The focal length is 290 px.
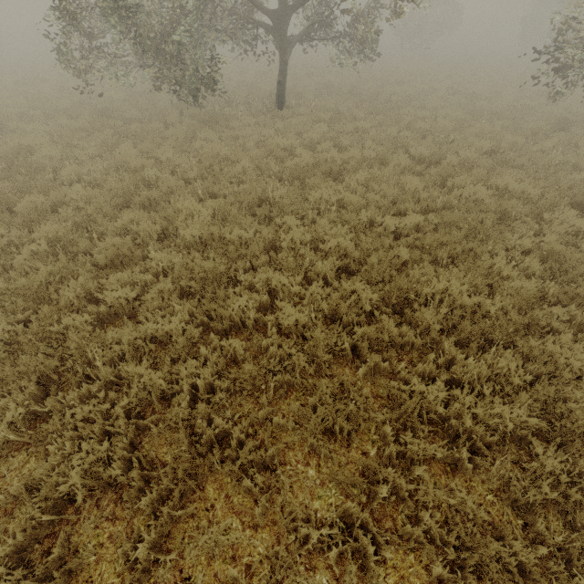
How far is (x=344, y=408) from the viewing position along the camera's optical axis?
3244mm

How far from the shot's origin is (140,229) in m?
5.82

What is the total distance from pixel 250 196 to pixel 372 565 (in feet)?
21.2

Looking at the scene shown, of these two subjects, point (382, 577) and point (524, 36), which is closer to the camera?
point (382, 577)

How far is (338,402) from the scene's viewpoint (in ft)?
11.3

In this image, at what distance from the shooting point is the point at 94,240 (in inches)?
253

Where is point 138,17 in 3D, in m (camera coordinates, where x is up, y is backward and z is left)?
(8.99, -9.57, 5.04)

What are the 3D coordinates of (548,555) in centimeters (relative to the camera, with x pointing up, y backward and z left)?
(-245, -272, -239)

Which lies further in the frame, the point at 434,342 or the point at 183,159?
the point at 183,159

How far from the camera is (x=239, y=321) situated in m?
4.34

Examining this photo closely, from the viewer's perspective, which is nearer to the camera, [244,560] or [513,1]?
[244,560]

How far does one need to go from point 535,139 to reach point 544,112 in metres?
6.01

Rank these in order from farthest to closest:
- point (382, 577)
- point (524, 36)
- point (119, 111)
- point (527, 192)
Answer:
point (524, 36) → point (119, 111) → point (527, 192) → point (382, 577)

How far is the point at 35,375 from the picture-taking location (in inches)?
151

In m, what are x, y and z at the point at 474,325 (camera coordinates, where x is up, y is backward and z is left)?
(-0.48, -4.20, -2.62)

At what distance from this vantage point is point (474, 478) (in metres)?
3.16

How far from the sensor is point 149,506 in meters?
2.83

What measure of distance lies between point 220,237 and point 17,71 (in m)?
27.1

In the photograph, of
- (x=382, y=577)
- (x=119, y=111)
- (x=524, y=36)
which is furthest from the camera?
(x=524, y=36)

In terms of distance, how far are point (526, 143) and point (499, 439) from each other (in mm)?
11263

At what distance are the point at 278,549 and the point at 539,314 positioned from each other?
4.79 metres

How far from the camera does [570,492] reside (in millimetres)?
2746
